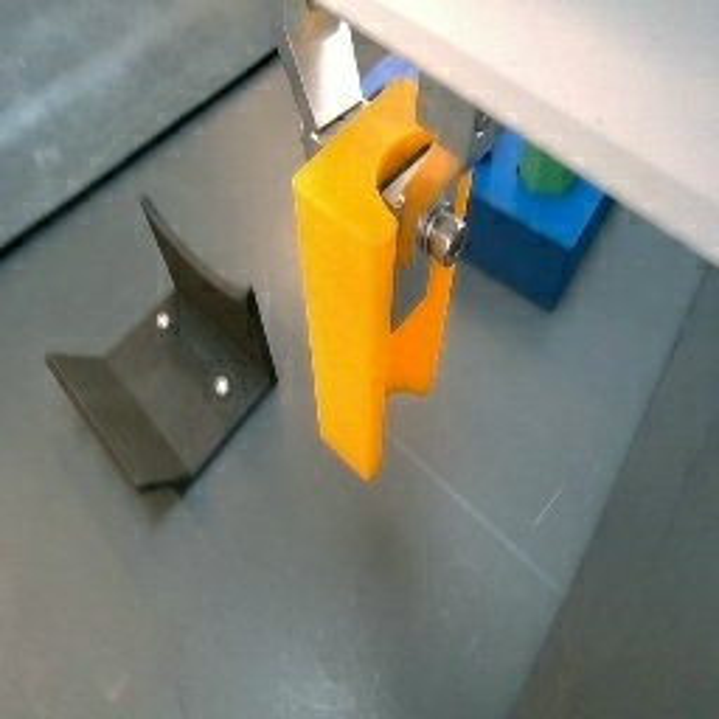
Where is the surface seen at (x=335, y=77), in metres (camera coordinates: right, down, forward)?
(-0.005, -0.062, 0.128)

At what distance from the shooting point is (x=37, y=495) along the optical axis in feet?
0.96

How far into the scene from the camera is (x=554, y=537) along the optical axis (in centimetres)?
25.5

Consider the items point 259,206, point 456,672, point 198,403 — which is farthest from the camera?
point 259,206

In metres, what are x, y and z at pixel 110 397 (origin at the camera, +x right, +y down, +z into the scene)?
(-0.167, 0.020, 0.302)

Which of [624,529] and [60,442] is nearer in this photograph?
[624,529]

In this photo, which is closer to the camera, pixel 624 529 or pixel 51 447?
pixel 624 529

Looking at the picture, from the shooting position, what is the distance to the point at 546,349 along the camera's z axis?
12.48 inches

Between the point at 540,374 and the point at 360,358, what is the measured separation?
214 mm

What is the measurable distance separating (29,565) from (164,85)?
1.272 feet

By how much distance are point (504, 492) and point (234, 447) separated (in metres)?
0.18

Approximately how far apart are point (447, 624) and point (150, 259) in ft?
1.09

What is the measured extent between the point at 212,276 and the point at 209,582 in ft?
0.48

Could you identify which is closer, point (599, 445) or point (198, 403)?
point (599, 445)

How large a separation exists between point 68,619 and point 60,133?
35.8cm

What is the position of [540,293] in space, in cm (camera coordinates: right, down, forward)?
(14.3, -3.7, 32.9)

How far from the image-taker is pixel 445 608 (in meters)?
0.24

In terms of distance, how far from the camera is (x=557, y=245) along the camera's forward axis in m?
0.30

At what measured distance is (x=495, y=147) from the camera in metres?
0.35

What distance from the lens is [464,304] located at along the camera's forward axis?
1.126ft

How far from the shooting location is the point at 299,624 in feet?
0.80

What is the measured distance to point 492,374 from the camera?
1.021 ft

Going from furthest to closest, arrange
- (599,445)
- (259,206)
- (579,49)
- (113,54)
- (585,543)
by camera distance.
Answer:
(113,54) > (259,206) > (599,445) > (585,543) > (579,49)
